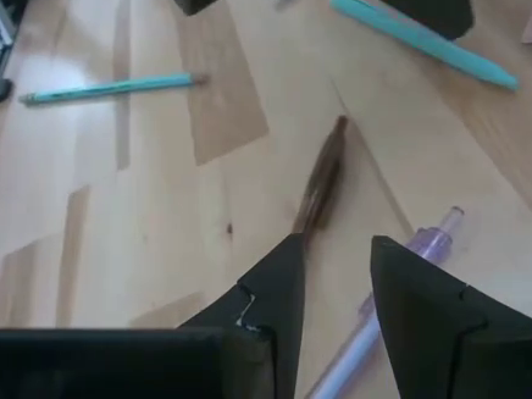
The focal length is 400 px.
Operator: Looking at this frame, how far are the fingertips from the brown pen at pixel [323, 186]? In centimetres, please.
Robot: I'd put it at 8 cm.
Operator: What is the forward (approach-axis) distance from the jaw tips to the purple pen at pixel [434, 234]? In centimetres, please.
Robot: 4 cm in the pointing direction.
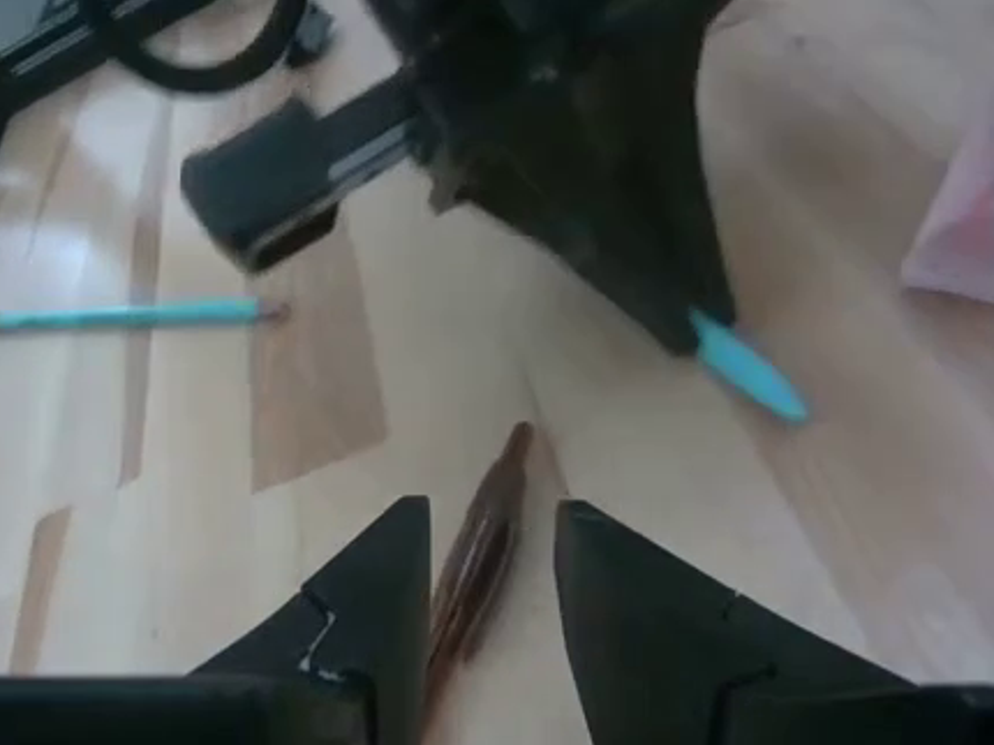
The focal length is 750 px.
Operator: Looking at this frame, how far are the fingertips from the brown pen? In centimetres, please.
Robot: I'd put it at 7 cm.
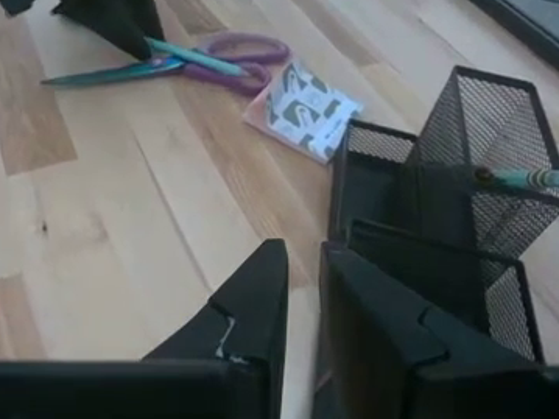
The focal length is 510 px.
Operator: Looking at this frame, how far are the fingertips from the teal pen at pixel [520, 178]? In centimetres, please.
Robot: I'd put it at 17 cm.
